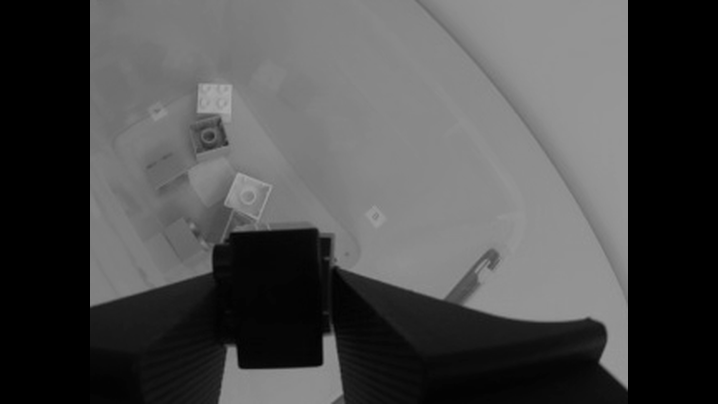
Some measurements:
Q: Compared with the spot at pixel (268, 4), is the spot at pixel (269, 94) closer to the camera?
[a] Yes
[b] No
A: b
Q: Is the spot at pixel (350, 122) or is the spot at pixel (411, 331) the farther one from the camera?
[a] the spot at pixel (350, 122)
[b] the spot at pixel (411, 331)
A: a
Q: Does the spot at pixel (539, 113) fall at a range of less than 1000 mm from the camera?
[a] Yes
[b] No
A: a
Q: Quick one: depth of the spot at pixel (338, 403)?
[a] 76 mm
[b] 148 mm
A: b
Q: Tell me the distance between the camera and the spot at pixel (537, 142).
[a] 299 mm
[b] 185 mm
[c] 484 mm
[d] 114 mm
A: c
